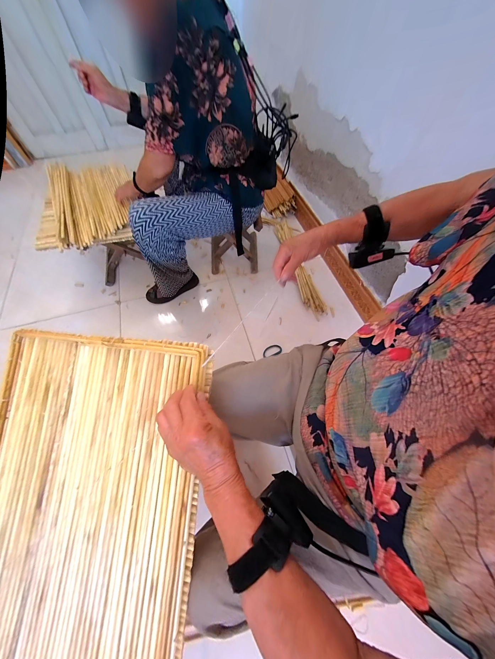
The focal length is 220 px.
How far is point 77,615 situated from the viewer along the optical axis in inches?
11.32

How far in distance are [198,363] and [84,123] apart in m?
1.832

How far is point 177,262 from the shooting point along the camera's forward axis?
2.443 ft

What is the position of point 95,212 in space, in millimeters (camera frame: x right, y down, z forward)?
(-567, -436, 808)

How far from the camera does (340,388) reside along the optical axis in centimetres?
25.7

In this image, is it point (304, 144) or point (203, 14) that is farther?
point (304, 144)

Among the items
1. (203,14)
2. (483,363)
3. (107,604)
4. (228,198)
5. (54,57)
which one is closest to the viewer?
(483,363)

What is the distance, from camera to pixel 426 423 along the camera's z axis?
162mm

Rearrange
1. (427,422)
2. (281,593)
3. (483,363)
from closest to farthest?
(483,363) < (427,422) < (281,593)

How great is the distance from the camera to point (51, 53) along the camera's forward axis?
1047 mm

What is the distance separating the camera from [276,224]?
1.153 metres

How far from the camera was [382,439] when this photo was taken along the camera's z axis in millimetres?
198

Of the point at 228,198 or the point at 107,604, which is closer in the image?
the point at 107,604

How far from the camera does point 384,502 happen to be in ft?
0.581

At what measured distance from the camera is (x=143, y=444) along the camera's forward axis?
0.320 metres

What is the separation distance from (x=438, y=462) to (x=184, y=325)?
88.2 centimetres

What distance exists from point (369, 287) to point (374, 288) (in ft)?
0.061

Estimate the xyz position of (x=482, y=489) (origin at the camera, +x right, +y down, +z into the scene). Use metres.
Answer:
(0.135, 0.092, 0.124)

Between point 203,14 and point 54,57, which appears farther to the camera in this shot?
point 54,57

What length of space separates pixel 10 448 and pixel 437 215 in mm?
742

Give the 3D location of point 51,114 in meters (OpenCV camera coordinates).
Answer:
(-1.111, -1.222, 1.229)

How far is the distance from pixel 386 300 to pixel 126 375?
83.0cm

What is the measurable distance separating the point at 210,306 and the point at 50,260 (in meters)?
0.880
